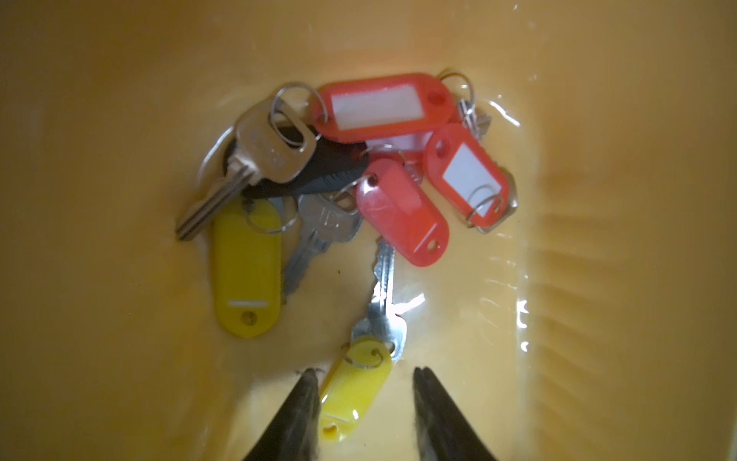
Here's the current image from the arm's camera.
Check the photo: how much farther is the spot at pixel (549, 394) than the spot at pixel (620, 140)?
1.7 in
Check the photo: how much farther is the spot at pixel (368, 221) than the spot at pixel (193, 172)?
0.9 in
Quick one: depth of the spot at pixel (598, 227)?
3.7 in
How far away does the spot at pixel (460, 223) sit from the point where this was shot?
4.4 in
